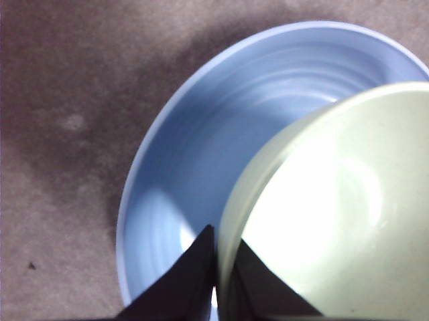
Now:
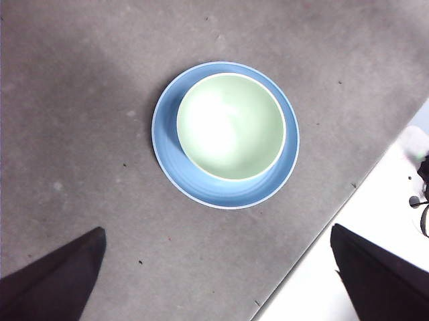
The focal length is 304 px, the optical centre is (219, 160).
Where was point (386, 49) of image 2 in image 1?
out of view
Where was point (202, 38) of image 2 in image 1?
out of view
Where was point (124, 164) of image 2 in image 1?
[32, 262]
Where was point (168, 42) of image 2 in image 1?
out of view
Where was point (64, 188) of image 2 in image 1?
out of view
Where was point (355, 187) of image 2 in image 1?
out of view
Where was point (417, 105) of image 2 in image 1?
out of view
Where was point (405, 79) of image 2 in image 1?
out of view
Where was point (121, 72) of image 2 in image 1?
out of view
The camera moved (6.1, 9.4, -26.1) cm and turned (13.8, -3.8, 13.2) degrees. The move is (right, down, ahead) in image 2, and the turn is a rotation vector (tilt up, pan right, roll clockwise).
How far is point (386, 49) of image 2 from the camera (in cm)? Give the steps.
Same point in image 1: out of view, so can't triangulate
Depth ≈ 51.2 cm
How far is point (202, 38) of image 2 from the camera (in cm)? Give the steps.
Same point in image 1: out of view, so can't triangulate
Depth ≈ 44.6 cm
